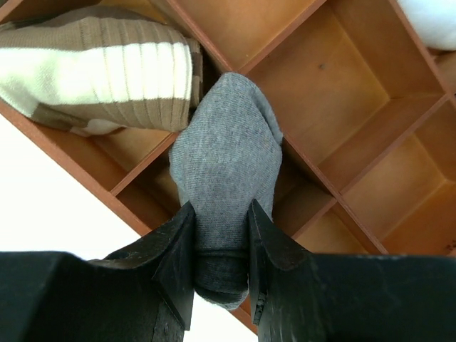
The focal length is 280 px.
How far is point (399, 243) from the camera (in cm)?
20.7
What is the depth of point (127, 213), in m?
0.137
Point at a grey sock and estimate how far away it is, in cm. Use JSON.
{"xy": [225, 159], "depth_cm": 12.0}
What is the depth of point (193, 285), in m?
0.116
